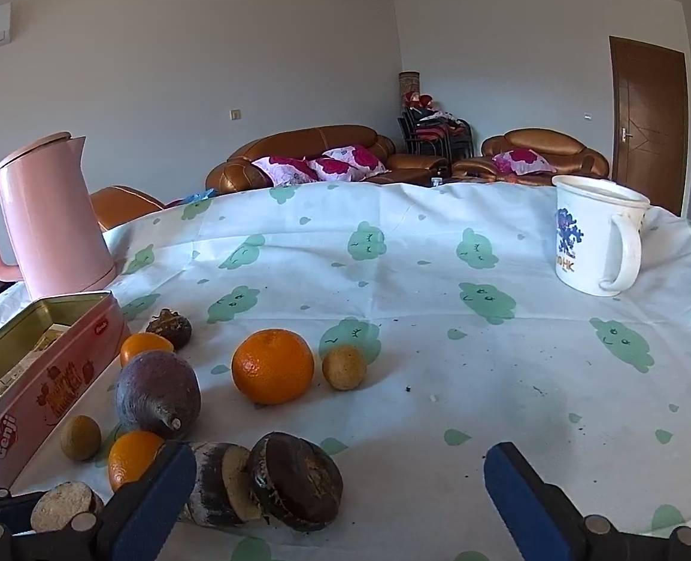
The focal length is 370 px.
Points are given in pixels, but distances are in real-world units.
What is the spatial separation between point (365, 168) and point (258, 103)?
1.097 m

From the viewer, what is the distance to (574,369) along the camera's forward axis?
19.7 cm

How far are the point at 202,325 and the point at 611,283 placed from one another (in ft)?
1.178

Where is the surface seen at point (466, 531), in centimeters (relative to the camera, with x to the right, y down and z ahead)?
(5.0, 9.8, 11.6)

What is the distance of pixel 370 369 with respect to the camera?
0.218 m

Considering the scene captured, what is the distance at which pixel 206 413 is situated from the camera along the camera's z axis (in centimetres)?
19.5

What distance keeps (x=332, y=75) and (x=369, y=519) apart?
12.993 ft

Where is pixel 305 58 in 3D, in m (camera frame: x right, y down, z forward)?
(-0.370, -2.186, 3.104)

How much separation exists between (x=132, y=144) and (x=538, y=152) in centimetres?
349.5

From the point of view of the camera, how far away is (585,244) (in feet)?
0.890

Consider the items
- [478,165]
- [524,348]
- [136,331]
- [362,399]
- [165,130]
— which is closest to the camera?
[362,399]

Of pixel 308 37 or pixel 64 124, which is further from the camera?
pixel 308 37

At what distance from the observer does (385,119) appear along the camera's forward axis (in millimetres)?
4103

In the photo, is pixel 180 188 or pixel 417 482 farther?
pixel 180 188

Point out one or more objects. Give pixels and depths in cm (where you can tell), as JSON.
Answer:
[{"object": "white mug", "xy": [598, 234], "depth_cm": 25.8}, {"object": "tin", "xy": [17, 383]}, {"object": "pink kettle", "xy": [47, 222], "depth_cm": 34.9}, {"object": "sliced dark fruit", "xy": [296, 488], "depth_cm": 11.6}]

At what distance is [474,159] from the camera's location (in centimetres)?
332.0

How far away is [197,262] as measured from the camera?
0.438 m

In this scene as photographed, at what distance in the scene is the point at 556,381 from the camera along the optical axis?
19.0cm
